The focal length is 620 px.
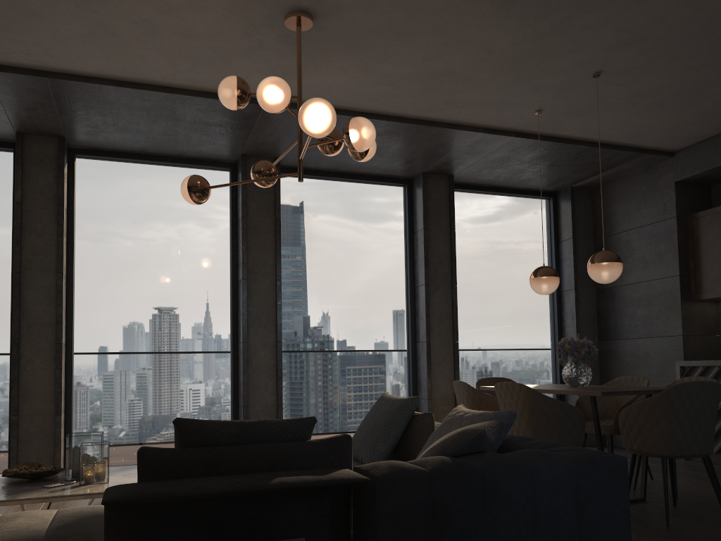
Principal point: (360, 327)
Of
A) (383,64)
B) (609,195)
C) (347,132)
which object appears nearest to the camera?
(347,132)

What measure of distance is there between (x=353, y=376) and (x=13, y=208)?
11.5ft

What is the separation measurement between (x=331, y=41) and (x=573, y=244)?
4.25 meters

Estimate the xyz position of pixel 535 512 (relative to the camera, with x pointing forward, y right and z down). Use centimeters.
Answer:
(234, 66, 70)

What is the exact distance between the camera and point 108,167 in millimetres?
5822

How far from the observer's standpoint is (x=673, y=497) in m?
4.04

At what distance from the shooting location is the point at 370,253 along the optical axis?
666cm

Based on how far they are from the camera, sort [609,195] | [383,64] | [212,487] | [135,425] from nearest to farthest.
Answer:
[212,487] < [383,64] < [135,425] < [609,195]

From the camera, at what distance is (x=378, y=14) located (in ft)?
12.2

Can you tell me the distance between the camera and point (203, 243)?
19.9 feet

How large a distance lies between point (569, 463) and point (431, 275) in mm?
4312

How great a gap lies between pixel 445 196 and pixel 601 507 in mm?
4795

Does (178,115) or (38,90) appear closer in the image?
(38,90)

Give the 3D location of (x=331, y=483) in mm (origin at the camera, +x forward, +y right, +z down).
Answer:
(2091, -98, 525)

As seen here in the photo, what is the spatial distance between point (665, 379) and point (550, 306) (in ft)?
5.13

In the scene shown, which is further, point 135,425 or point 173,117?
point 135,425

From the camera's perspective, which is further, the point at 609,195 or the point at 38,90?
the point at 609,195

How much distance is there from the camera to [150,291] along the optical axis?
588 cm

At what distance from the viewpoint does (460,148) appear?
591 centimetres

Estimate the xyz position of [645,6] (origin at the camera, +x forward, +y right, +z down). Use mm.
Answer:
(3694, 1692, -1905)

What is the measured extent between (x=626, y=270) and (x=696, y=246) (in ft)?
2.69

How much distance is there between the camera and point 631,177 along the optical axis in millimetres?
6800

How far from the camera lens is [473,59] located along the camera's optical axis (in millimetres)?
4296
